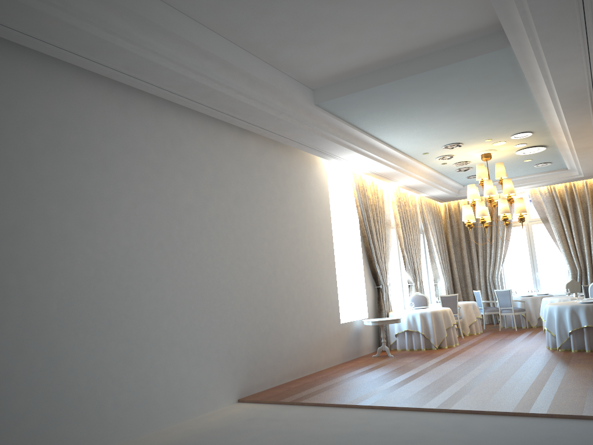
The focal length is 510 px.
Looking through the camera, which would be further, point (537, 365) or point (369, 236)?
point (369, 236)

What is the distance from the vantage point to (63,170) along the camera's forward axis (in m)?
5.49

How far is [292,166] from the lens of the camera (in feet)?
31.5

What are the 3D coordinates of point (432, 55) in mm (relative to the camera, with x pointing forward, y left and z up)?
(7070, -1870, 2292)

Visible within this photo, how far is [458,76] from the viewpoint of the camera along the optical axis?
7365 millimetres

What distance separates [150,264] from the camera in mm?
6330

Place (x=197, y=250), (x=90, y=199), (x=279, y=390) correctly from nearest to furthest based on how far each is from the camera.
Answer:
(x=90, y=199), (x=197, y=250), (x=279, y=390)

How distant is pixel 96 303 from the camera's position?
5608 millimetres

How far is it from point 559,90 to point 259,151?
4702 mm

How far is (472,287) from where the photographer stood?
16.5m

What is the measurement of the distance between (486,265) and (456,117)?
847 cm

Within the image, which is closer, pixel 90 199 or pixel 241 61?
pixel 90 199

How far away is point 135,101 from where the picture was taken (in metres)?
6.50

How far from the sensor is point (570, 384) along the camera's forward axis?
660cm

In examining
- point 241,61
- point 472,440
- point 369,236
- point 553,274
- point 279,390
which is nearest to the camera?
point 472,440

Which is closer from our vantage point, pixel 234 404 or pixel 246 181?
pixel 234 404

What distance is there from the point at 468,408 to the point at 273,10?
4.97m

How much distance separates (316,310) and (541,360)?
393 cm

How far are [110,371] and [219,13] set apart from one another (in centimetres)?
412

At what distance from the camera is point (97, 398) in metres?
5.45

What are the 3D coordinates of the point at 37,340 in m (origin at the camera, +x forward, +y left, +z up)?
(4.99, 2.51, -1.14)

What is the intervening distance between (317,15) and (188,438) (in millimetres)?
4950

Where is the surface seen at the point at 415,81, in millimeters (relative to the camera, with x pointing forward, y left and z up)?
(7411, -1717, 2035)
